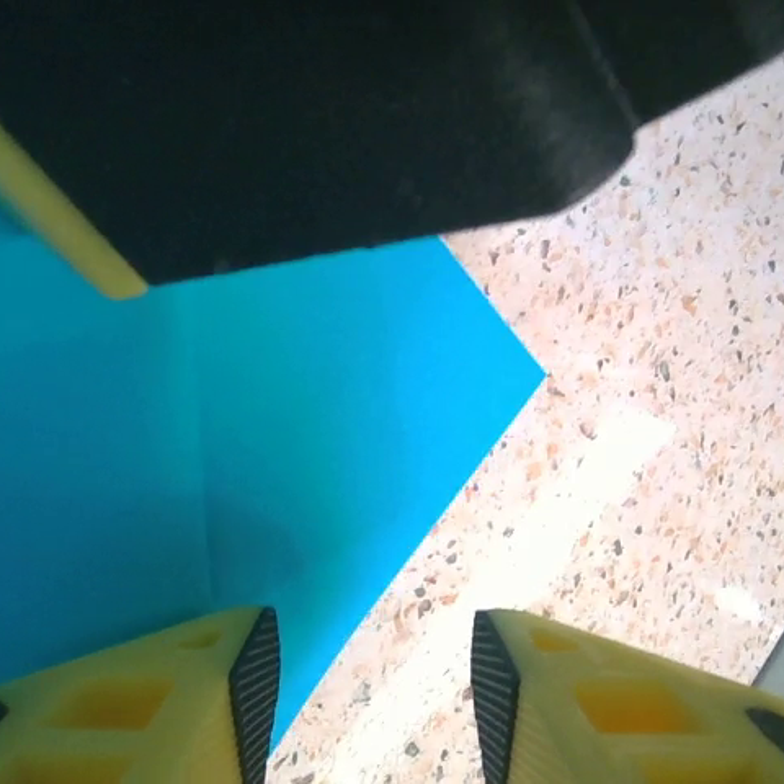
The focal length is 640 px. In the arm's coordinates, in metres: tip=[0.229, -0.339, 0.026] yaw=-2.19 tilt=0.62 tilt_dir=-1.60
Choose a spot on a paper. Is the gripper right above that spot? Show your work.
Paper: pixel (257, 441)
Where the gripper would land: (328, 580)
Offset right in the picture ≈ -0.012 m
Offset up in the picture ≈ 0.025 m
Picture right, in the arm's axes = (cos(yaw), sin(yaw)) = (cos(-2.19), sin(-2.19)) = (-0.580, -0.814)
Picture up, in the arm's axes = (-sin(yaw), cos(yaw)) = (0.814, -0.580)
Move = offset right * picture right + offset up * picture up = -0.012 * (-0.580, -0.814) + 0.025 * (0.814, -0.580) = (0.027, -0.005) m
New position = tip + move = (0.229, -0.339) + (0.027, -0.005) = (0.256, -0.344) m
Length of the move = sqrt(0.027^2 + (-0.005)^2) = 0.027 m
Lined up (within 0.02 m)? 0.027 >= 0.02, so no
